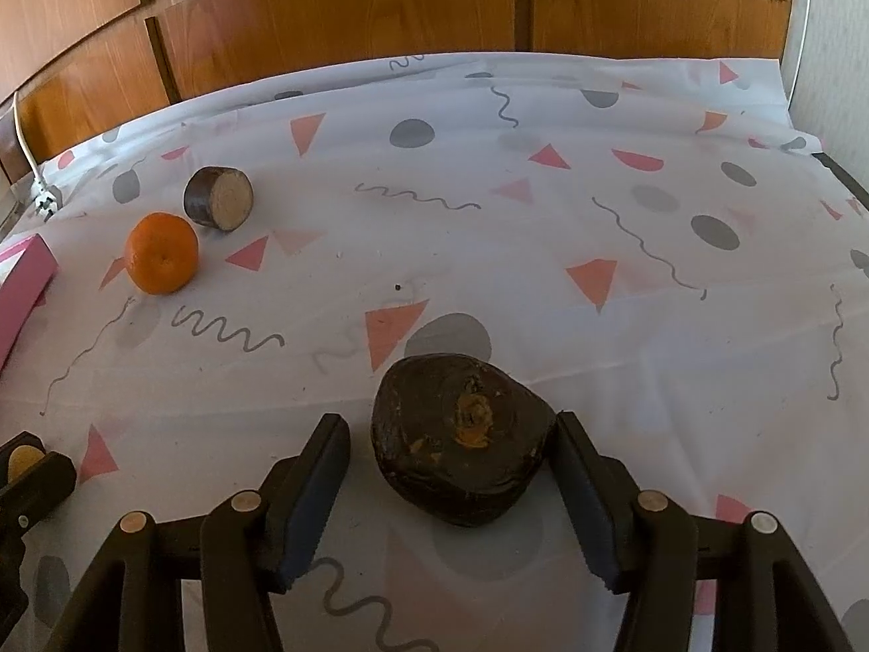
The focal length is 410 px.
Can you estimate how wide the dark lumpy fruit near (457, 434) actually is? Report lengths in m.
approx. 0.046 m
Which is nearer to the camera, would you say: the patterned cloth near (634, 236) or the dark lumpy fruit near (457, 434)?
the dark lumpy fruit
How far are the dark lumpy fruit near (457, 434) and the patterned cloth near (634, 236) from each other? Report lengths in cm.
approx. 14.2 cm
